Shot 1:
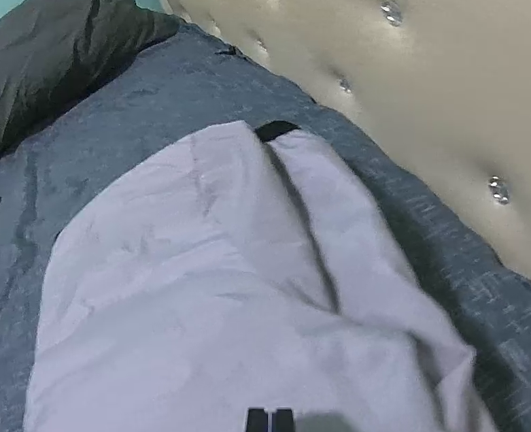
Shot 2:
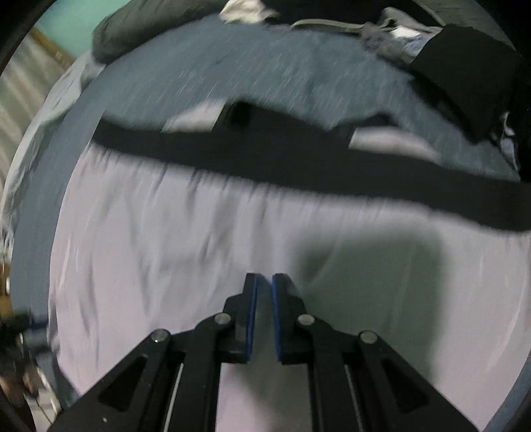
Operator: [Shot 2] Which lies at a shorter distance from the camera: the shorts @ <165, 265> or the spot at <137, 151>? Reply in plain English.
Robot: The shorts @ <165, 265>, by the look of it.
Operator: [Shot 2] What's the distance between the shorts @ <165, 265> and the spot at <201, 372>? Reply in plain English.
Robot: Roughly 7.9 cm.
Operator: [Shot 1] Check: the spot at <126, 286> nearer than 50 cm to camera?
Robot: Yes
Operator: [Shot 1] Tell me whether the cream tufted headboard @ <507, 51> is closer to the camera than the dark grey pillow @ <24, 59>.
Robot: Yes
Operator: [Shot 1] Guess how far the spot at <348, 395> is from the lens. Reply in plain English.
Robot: Close to 13.8 cm.
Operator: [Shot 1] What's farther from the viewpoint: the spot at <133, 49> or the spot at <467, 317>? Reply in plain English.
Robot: That would be the spot at <133, 49>.
